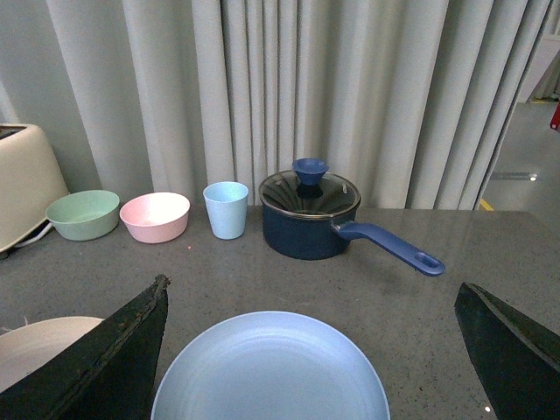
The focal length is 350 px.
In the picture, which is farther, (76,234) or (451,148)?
(451,148)

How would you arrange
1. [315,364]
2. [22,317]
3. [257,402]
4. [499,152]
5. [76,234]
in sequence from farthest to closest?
1. [499,152]
2. [76,234]
3. [22,317]
4. [315,364]
5. [257,402]

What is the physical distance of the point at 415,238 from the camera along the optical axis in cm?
64.9

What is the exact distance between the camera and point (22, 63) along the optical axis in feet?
1.943

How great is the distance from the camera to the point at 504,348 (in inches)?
3.18

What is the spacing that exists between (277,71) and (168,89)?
7.65 inches

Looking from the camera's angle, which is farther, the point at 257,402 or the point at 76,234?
the point at 76,234

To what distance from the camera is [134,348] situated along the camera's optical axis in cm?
8.0

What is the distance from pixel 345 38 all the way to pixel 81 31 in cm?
43.1

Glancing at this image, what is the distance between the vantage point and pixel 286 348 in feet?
1.358

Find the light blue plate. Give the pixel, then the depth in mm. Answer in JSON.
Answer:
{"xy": [270, 371], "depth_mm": 389}

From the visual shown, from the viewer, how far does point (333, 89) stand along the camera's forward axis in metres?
0.643

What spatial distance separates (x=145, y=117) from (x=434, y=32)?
50.5 cm

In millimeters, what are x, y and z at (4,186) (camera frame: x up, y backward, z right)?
(44, -548, -438)

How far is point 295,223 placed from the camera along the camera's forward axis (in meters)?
0.536

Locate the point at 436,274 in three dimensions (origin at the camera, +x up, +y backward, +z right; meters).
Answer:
(-0.068, -0.390, 0.175)

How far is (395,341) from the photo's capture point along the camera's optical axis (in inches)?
17.20
